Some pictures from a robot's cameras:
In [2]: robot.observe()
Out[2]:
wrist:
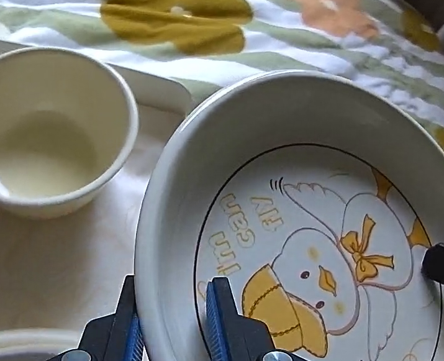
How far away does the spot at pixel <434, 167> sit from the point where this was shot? About 0.179 m.
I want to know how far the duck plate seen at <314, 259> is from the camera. About 0.152 m.
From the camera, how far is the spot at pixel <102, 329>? About 0.086 m.
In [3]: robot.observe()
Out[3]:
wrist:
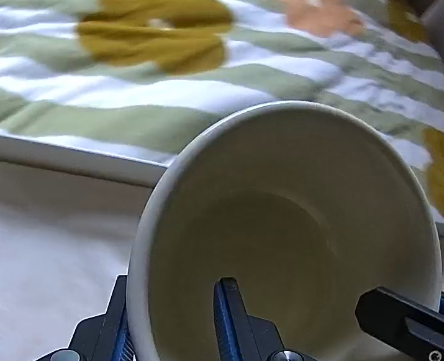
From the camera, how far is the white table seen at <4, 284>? About 0.230 m.
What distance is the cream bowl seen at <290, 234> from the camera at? About 0.159 m.
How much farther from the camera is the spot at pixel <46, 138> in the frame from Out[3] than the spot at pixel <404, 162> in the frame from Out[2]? 0.281 m.
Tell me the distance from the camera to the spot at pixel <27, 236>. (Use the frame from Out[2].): About 0.225 m.
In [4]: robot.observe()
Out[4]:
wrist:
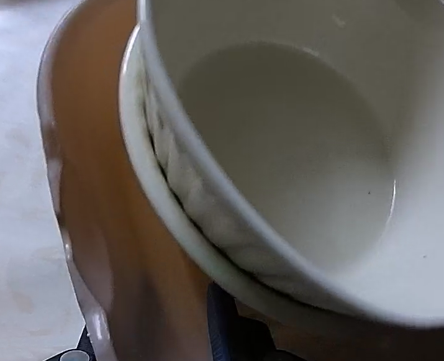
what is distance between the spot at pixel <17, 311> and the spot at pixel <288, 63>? About 0.147 m.
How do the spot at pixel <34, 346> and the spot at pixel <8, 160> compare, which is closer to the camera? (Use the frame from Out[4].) The spot at pixel <34, 346>.
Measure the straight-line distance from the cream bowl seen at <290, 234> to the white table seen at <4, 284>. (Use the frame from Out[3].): About 0.200 m.
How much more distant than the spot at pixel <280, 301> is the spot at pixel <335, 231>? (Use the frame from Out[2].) About 0.022 m.
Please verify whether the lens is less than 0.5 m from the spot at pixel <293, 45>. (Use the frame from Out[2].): No.
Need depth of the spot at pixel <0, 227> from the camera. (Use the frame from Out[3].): About 0.245 m.
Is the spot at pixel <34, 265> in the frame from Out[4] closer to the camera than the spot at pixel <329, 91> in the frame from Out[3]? Yes.
